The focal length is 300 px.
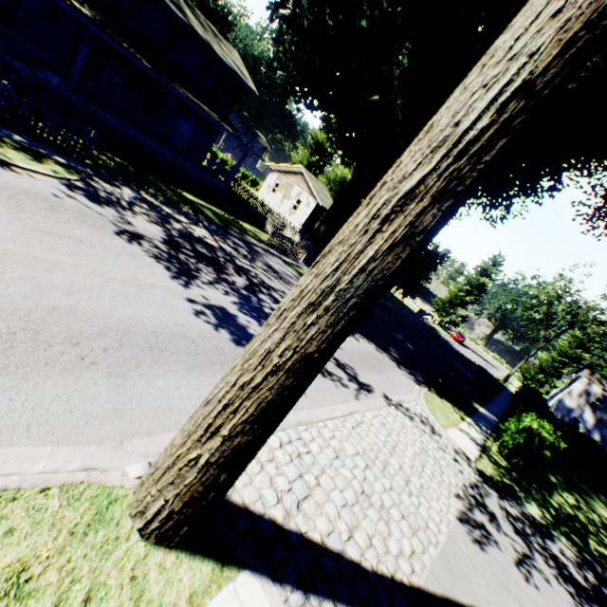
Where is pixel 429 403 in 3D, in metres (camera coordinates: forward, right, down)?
(13.53, 5.60, 4.46)

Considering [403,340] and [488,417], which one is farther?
[403,340]

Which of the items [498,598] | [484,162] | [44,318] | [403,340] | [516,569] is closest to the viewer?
[484,162]

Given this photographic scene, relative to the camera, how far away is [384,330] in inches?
845

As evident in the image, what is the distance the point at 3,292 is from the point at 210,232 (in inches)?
396

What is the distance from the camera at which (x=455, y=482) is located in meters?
9.07

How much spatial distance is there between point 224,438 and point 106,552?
169 cm

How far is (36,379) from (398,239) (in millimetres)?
4844

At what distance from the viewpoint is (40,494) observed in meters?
3.05

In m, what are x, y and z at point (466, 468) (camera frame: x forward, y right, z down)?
(10.41, 5.58, 5.65)

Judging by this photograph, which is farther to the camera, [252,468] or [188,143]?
[188,143]

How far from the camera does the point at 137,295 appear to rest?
695cm

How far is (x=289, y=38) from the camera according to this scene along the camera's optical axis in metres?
16.5

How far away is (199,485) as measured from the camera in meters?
3.06

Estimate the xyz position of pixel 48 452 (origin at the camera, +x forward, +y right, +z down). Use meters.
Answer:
(3.46, -2.90, 1.70)

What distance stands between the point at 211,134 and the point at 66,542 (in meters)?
27.7

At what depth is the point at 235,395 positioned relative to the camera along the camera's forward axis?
112 inches

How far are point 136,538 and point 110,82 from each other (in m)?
35.7

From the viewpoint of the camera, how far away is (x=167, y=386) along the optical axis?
5.30 metres

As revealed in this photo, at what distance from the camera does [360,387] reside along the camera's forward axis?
10492 mm

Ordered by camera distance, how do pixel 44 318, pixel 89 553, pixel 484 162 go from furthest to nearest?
pixel 44 318, pixel 89 553, pixel 484 162

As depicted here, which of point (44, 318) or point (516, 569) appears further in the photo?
point (516, 569)

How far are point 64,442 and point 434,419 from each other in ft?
40.3
